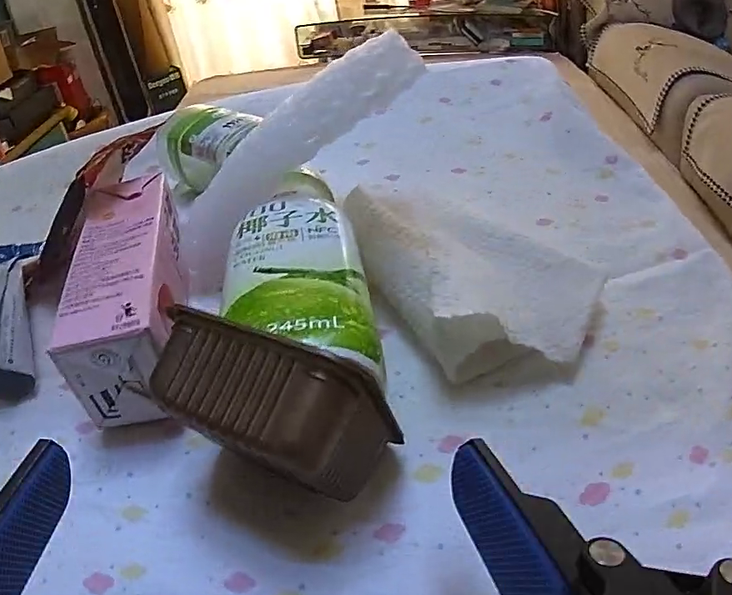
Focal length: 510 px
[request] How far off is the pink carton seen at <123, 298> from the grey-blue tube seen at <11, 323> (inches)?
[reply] 3.9in
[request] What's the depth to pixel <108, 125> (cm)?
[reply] 211.6cm
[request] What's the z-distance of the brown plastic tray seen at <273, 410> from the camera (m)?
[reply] 0.125m
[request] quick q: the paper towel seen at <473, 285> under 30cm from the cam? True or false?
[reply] True
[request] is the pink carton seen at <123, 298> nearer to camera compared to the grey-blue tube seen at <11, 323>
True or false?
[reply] True
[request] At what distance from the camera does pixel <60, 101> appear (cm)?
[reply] 183.8cm
